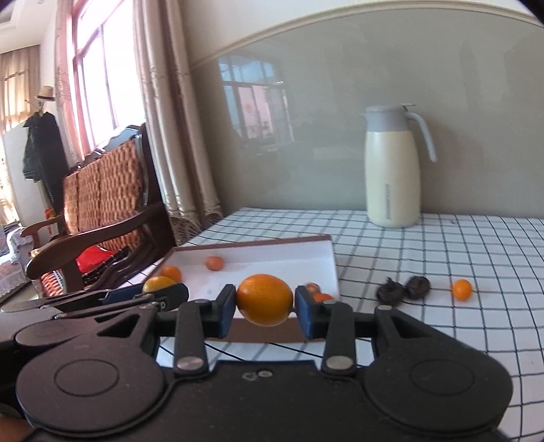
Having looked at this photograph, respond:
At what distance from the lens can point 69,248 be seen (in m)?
0.589

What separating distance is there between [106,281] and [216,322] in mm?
876

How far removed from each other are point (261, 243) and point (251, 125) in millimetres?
427

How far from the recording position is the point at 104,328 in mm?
68

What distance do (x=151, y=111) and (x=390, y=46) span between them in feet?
2.422

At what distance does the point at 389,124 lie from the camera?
0.440 m

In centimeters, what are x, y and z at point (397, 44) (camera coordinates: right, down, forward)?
(31.2, -45.0, 42.5)

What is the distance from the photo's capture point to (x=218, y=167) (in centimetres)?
85.4

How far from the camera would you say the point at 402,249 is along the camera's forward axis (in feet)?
1.437

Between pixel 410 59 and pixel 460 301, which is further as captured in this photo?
pixel 410 59

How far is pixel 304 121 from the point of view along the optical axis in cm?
64.0

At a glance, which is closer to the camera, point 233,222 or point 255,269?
point 255,269

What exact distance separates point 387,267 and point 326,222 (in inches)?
9.41

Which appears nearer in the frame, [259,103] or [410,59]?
[410,59]

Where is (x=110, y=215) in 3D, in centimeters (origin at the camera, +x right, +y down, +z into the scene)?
(-75.0, -7.8, 105.0)

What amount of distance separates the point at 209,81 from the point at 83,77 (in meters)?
1.606

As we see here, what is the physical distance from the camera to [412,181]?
0.469 metres

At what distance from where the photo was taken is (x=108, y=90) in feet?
3.889

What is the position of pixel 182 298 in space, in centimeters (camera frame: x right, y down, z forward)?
(-6.8, 5.3, 19.0)

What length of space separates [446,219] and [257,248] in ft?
1.486

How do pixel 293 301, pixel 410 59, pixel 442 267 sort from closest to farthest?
pixel 293 301
pixel 442 267
pixel 410 59

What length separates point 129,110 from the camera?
46.19 inches

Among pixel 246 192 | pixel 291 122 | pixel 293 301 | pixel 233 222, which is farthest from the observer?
pixel 246 192
